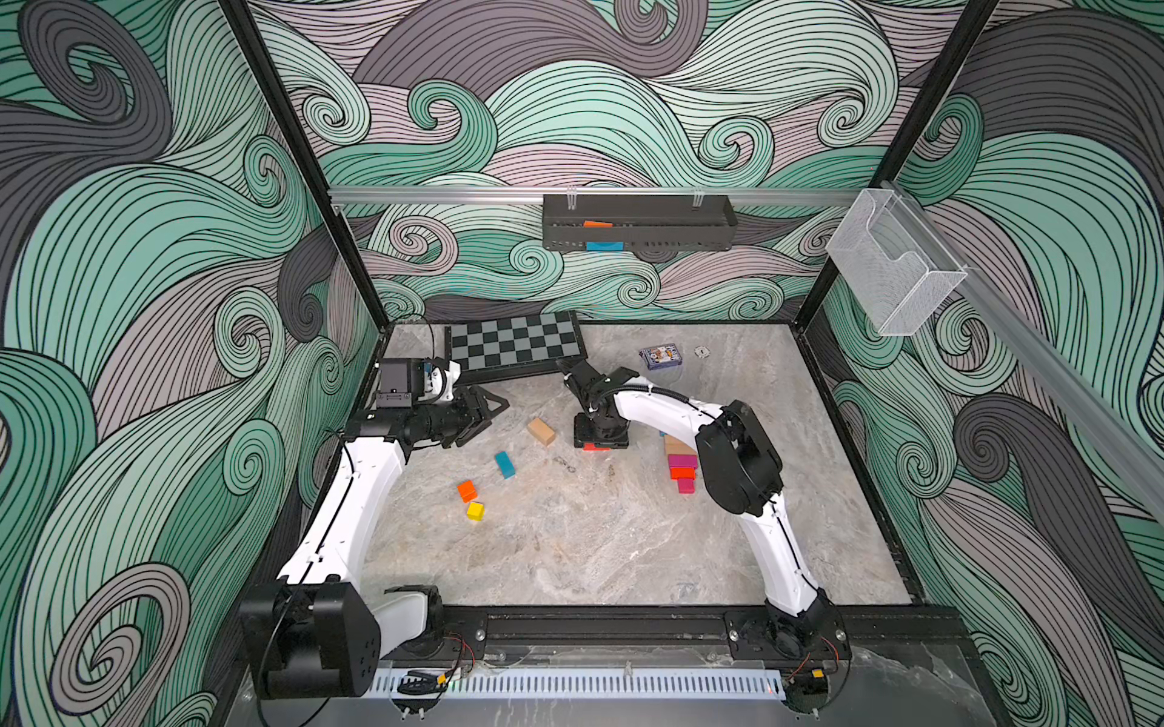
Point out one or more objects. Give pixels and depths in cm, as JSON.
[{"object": "teal small block", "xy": [507, 468], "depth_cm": 94.0}, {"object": "orange cube block", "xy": [467, 491], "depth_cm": 89.6}, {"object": "clear acrylic holder", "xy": [891, 261], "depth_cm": 79.5}]
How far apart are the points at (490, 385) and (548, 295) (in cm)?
29.8
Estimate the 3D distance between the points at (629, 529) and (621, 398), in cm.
31.6
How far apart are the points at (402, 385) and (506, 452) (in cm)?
40.7
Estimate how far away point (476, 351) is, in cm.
112.1
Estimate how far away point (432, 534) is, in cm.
86.5
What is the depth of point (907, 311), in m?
0.787
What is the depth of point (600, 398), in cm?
73.9
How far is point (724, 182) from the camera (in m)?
0.971
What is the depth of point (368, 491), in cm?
48.3
